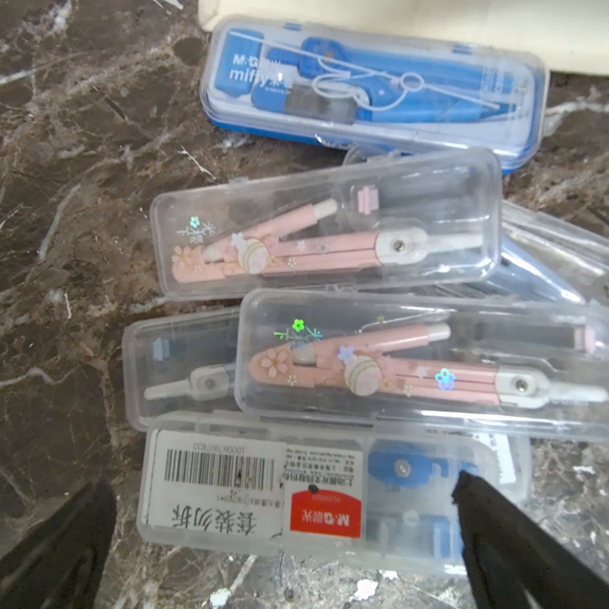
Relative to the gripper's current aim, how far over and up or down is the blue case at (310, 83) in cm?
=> right 1.2, then up 10.2
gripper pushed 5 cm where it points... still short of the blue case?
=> Yes.
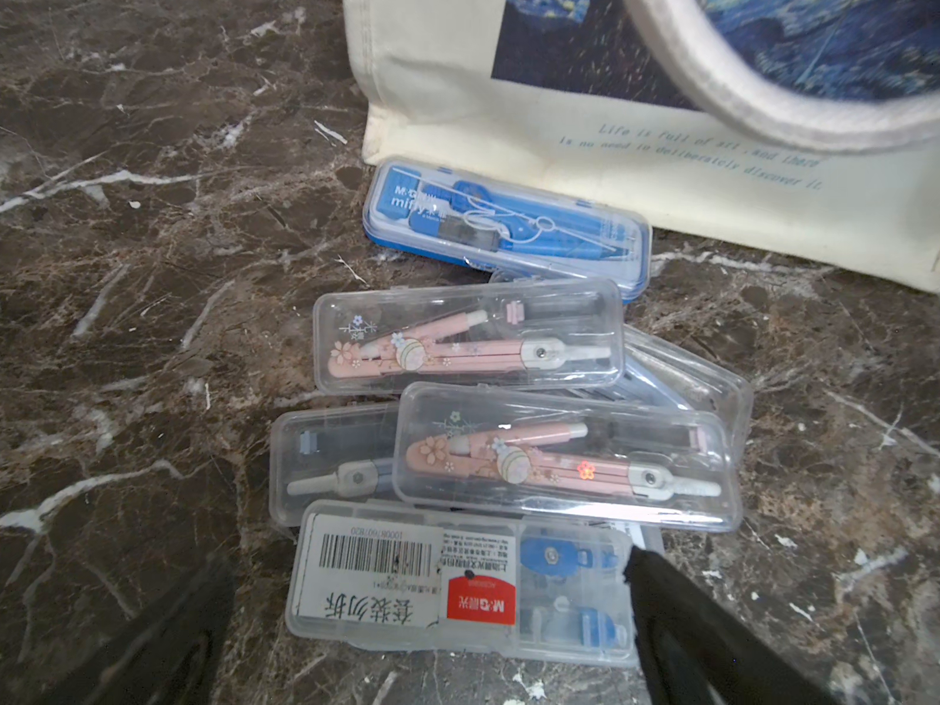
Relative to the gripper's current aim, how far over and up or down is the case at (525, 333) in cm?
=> right 4.3, then up 1.5
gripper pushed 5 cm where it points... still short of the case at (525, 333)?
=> Yes.
